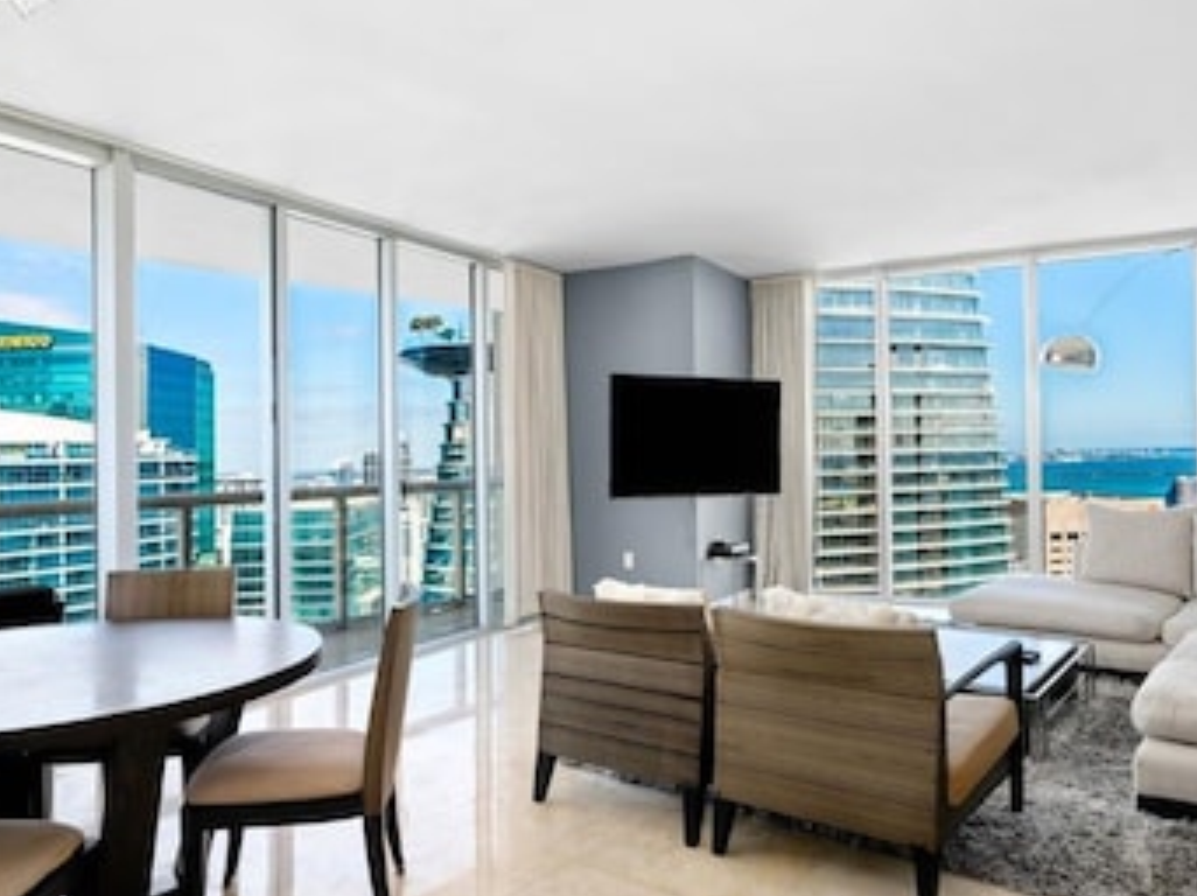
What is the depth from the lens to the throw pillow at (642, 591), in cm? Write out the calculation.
Opposite edges: (592, 587), (706, 602)
Physical size across the line of sight: about 36.5 cm
Apparent size = sqrt((706 - 592)^2 + (602 - 587)^2) = 115 px
Focal length: about 900 px
Distance from the camera = focal length * physical size / apparent size = 900 * 36.5 / 115 = 285.7 cm
